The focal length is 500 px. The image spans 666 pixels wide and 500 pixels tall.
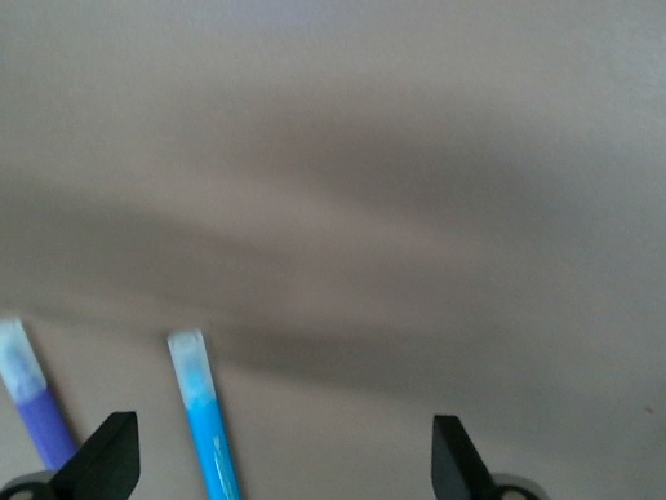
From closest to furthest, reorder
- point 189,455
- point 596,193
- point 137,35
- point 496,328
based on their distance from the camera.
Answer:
1. point 137,35
2. point 596,193
3. point 496,328
4. point 189,455

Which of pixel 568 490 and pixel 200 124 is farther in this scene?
pixel 568 490

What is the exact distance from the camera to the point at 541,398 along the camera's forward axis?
248mm

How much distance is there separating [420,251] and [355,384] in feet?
0.244

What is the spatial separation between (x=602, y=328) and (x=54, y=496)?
22.3 centimetres

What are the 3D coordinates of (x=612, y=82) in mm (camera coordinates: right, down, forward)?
(105, -63, 187)

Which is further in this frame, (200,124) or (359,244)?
(359,244)

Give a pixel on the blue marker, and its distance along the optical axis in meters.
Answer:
(208, 438), 0.241 meters

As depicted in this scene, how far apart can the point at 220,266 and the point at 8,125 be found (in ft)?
0.319

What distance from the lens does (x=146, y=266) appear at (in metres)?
0.213

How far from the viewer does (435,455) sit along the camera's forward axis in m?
0.145

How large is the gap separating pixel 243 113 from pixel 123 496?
0.133m

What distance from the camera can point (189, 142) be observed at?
192 millimetres

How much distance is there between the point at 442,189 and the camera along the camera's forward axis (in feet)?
0.663

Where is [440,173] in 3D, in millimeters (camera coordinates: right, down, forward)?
(43, -30, 199)

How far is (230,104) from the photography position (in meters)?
0.186

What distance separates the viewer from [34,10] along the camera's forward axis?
0.171 metres

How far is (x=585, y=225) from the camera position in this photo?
0.210 meters
